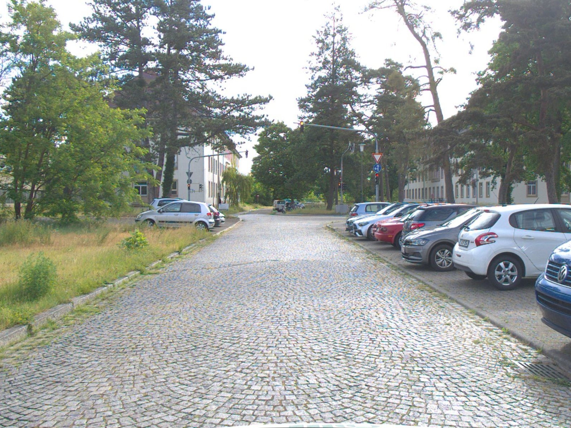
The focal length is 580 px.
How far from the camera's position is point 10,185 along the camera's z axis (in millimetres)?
26132

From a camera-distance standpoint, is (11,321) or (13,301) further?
(13,301)

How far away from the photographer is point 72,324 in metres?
7.94

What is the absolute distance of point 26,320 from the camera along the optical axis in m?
7.33

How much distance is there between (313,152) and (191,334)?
63321 millimetres

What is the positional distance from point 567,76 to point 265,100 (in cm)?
2647

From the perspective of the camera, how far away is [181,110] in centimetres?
4965

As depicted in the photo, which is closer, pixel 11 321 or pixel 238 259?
pixel 11 321

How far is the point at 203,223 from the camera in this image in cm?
2792

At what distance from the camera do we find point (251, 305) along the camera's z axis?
28.0 feet

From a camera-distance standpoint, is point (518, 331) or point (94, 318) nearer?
point (518, 331)

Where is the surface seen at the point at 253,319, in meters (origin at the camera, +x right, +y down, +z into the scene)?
(-0.41, 1.29, 7.41)

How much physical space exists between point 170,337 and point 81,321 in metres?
2.06

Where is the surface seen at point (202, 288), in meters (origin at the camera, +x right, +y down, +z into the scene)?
(-1.49, 1.28, 10.44)

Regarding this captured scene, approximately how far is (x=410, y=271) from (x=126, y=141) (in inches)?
692

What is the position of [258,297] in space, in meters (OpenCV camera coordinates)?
(-0.43, 1.26, 9.15)

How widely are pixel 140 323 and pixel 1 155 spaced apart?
2103cm

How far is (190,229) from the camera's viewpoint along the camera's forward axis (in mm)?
25062

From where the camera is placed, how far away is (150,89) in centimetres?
5254

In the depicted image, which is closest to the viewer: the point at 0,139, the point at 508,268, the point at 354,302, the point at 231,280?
the point at 354,302

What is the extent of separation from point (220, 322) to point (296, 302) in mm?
1664

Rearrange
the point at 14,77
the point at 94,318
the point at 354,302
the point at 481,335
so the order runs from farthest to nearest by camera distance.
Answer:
the point at 14,77 > the point at 354,302 > the point at 94,318 > the point at 481,335

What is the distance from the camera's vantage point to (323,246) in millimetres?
19842
